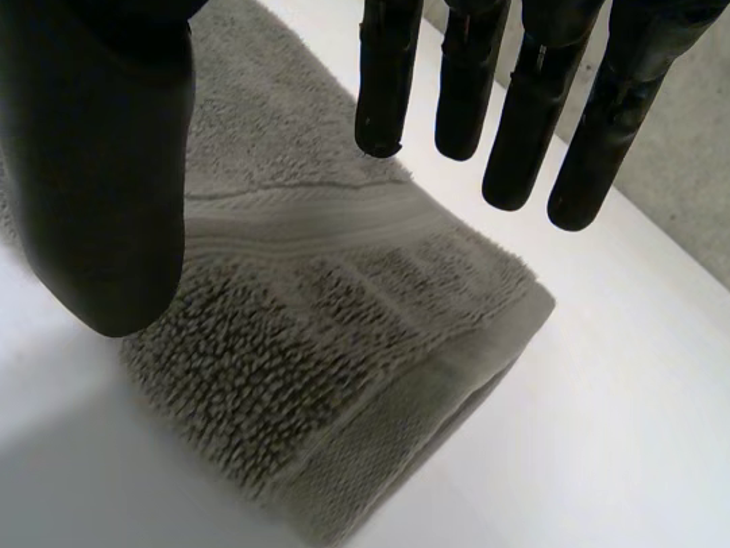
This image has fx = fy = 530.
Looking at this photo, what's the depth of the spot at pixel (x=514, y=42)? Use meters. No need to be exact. I'd estimate 0.63 meters.
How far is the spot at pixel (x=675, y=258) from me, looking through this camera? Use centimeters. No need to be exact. Close to 55 centimeters.
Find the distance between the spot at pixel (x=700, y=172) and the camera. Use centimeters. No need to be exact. About 57 centimeters from the camera.
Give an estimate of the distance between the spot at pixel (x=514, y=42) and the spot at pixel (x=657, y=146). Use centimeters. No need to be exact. Close to 21 centimeters.
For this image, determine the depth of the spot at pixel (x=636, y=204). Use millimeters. About 609 millimeters from the camera.
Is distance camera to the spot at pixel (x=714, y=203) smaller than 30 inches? Yes
